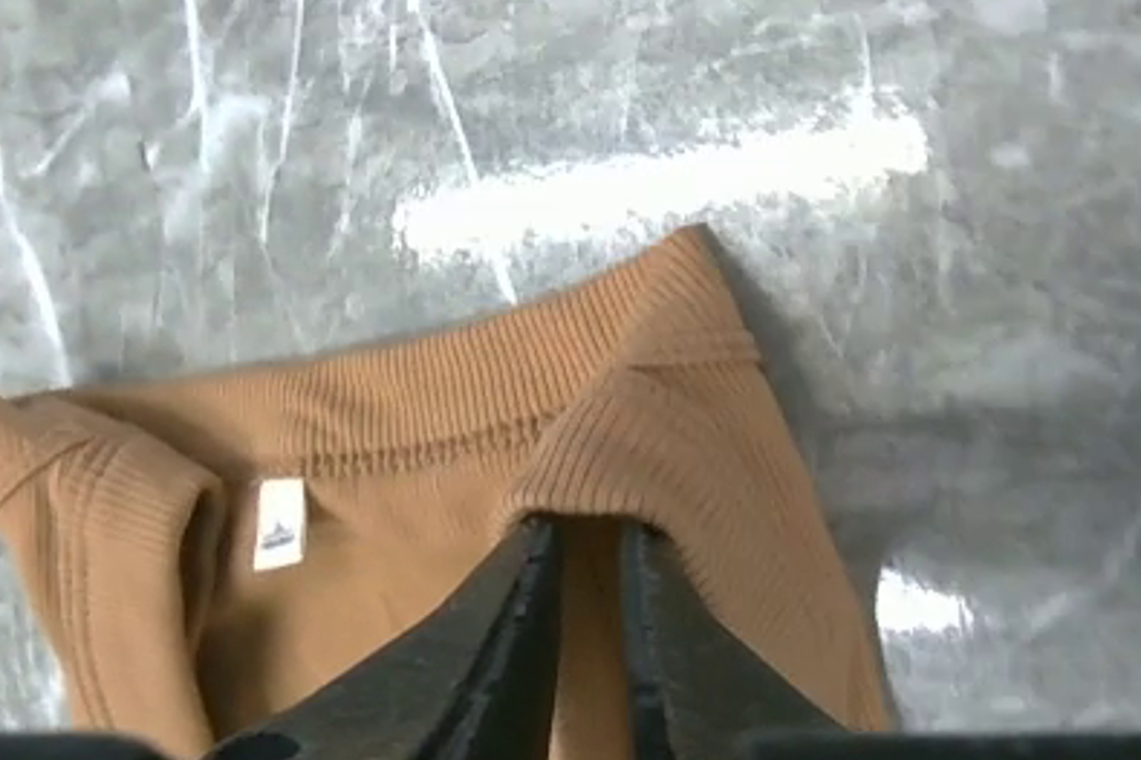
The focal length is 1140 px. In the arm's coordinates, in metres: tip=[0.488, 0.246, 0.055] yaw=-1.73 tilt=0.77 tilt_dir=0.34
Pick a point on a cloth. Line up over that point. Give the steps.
Cloth: pixel (608, 400)
Spot straight below the gripper: (587, 542)
Gap right in the image ≈ -0.005 m
Gap up in the image ≈ 0.015 m
Image right, in the arm's axes = (cos(yaw), sin(yaw)) = (cos(-1.73), sin(-1.73)) = (-0.159, -0.987)
Image up, in the arm's axes = (-sin(yaw), cos(yaw)) = (0.987, -0.159)
Move = gap right · image right + gap up · image up = -0.005 · (-0.159, -0.987) + 0.015 · (0.987, -0.159) = (0.016, 0.003) m
Target = tip + move = (0.488, 0.246) + (0.016, 0.003) = (0.504, 0.249) m
Distance to move = √(0.016² + 0.003²) = 0.016 m
Already lined up (within 0.02 m)? 0.016 < 0.02, so yes
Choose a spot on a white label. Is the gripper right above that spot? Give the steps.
White label: pixel (278, 495)
Spot straight below the gripper: (587, 542)
Gap right in the image ≈ -0.075 m
Gap up in the image ≈ -0.010 m (as if seen from straight overhead; perspective puts the point's pixel above the landing spot)
Image right, in the arm's axes = (cos(yaw), sin(yaw)) = (cos(-1.73), sin(-1.73)) = (-0.159, -0.987)
Image up, in the arm's axes = (-sin(yaw), cos(yaw)) = (0.987, -0.159)
Move = gap right · image right + gap up · image up = -0.075 · (-0.159, -0.987) + (-0.010) · (0.987, -0.159) = (0.002, 0.076) m
Target = tip + move = (0.488, 0.246) + (0.002, 0.076) = (0.490, 0.322) m
Distance to move = √(0.002² + 0.076²) = 0.076 m
Lined up (within 0.02 m)? 0.076 ≥ 0.02, so no
